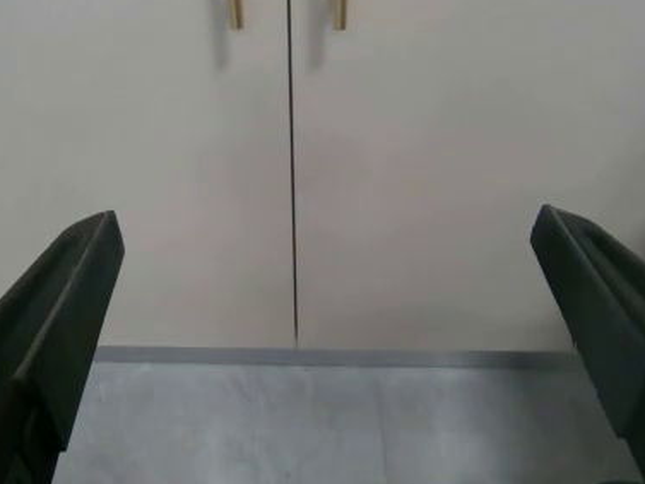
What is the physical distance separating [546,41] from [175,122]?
0.34m

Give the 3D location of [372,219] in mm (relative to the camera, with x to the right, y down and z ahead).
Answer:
(56, -26, 632)

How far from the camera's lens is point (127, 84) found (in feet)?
1.66

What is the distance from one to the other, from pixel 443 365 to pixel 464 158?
0.45 meters

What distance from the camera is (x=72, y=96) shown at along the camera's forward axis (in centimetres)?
51.4

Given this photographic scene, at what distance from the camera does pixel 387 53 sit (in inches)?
19.44

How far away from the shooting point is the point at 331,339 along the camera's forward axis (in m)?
0.79

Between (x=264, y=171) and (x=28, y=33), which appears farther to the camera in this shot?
(x=264, y=171)

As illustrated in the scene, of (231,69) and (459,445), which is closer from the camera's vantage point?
(231,69)

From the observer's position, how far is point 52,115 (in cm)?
52.7

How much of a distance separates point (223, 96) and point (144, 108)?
0.08 meters

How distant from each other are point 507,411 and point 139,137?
679 millimetres

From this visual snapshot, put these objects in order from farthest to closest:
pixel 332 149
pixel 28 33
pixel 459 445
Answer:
pixel 459 445, pixel 332 149, pixel 28 33

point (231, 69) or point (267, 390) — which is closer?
point (231, 69)

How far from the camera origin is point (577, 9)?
47.2 centimetres

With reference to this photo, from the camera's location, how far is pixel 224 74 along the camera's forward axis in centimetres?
50.4

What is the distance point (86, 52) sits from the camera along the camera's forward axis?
48.4 centimetres

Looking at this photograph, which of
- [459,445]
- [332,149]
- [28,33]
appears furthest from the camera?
[459,445]

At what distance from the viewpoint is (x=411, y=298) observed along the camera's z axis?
0.73 metres

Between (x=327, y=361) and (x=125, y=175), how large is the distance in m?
0.48

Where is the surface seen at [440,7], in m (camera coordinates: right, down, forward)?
(0.098, -0.195, 0.468)

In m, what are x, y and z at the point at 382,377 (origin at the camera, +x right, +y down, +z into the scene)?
(0.098, 0.220, 0.909)

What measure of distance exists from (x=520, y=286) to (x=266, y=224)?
335mm
